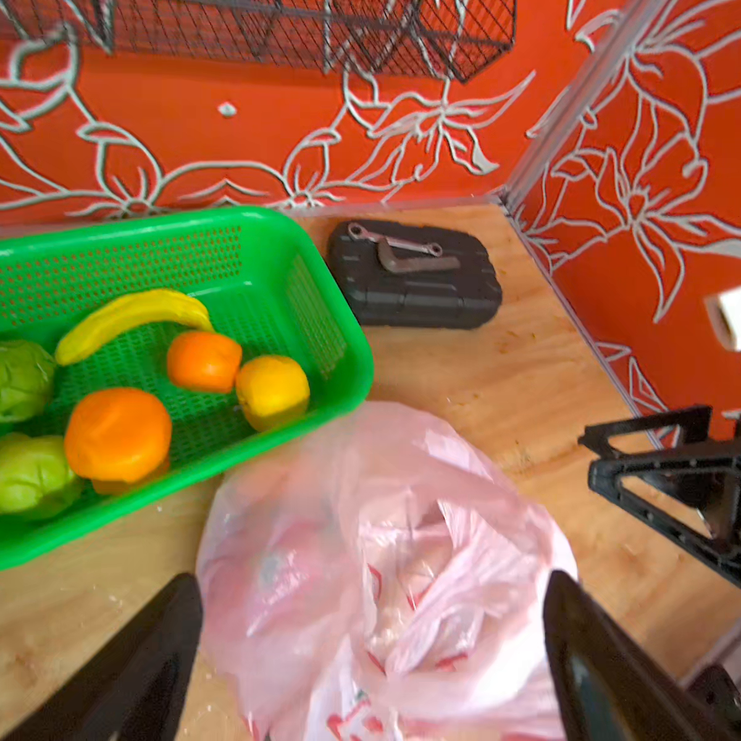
**Question:** Suppose the picture is shown in a mirror. Does the banana then appear on the left?
**Answer:** no

**Question:** Hit the banana from its left side, as seen in the image: would it move toward the picture's middle?
**Answer:** yes

**Question:** Are both of these false from the camera's view: 'the orange fruit at (270,379) is right of the gripper' and 'the gripper is left of the orange fruit at (270,379)'?
**Answer:** yes

